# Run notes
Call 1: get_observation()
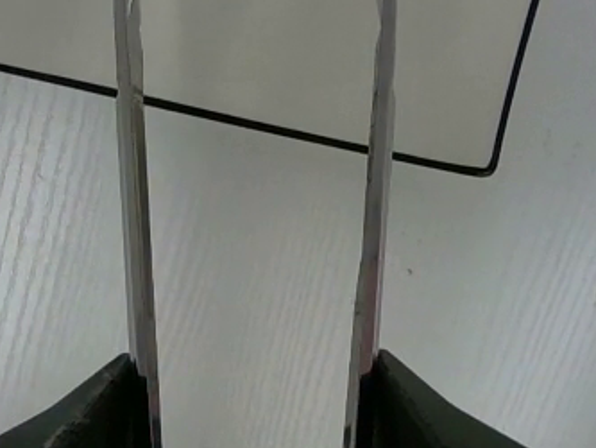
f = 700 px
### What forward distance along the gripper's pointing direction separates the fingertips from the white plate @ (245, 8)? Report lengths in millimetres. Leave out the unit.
147

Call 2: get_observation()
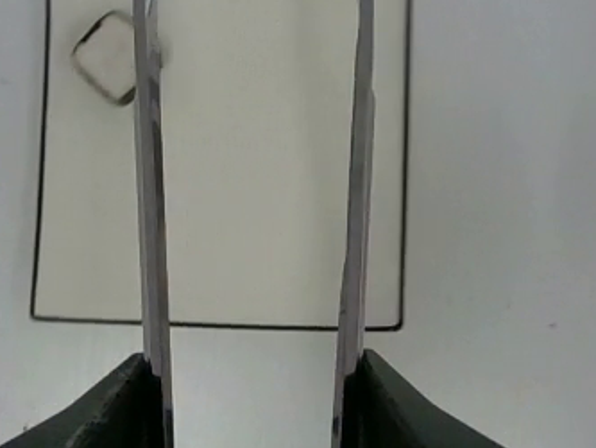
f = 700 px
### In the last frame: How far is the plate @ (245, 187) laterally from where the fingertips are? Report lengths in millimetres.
left by 3

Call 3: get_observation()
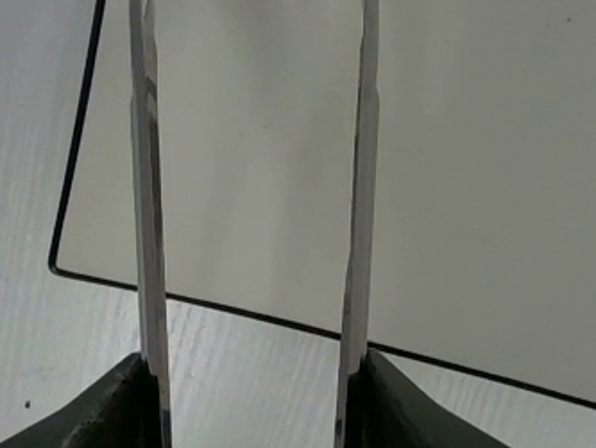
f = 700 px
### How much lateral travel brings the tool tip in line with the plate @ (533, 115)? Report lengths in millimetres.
right by 97

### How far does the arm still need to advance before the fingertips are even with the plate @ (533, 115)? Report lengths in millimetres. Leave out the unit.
113

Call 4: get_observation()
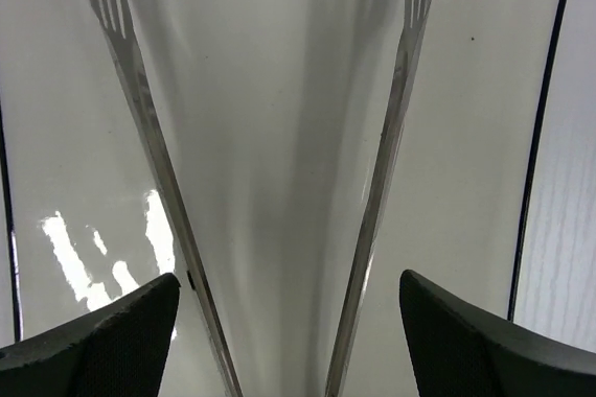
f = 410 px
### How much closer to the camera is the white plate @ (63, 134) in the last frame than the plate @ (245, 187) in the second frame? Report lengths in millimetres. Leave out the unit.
256

